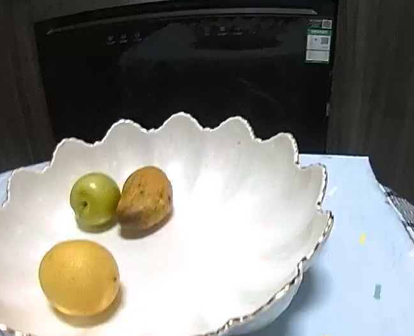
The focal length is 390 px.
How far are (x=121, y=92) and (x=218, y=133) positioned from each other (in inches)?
17.73

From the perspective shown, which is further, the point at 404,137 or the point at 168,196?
the point at 404,137

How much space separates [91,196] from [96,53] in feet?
1.634

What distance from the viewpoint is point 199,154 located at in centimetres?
40.6

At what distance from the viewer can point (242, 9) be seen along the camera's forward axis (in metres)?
0.680

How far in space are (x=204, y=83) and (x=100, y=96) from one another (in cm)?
22.2

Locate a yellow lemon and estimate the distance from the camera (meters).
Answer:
(79,278), 0.244 meters

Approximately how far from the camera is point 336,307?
0.258m

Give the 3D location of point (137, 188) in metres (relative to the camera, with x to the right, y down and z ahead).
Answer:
(-0.062, 0.017, 0.352)

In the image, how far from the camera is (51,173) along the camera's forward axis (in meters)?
0.373

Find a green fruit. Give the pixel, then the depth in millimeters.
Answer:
[93, 199], 345 millimeters

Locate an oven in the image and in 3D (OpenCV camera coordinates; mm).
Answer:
(185,69), at (-47, -190, 751)

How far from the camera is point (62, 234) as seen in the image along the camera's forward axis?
0.355 metres

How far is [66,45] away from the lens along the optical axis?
0.752m

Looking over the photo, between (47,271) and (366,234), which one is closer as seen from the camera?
(47,271)

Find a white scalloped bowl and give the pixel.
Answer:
(255, 210)

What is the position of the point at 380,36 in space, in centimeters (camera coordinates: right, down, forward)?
(31.0, -25.9, 66.1)

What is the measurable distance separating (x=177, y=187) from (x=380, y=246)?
0.667ft

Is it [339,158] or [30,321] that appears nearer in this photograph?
[30,321]

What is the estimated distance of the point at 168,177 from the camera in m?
0.405

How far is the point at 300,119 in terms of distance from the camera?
769mm
